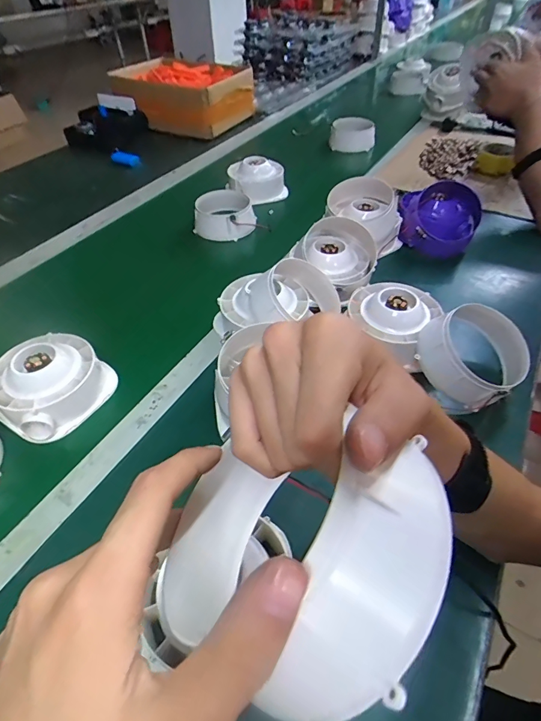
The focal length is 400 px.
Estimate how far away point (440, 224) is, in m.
0.679
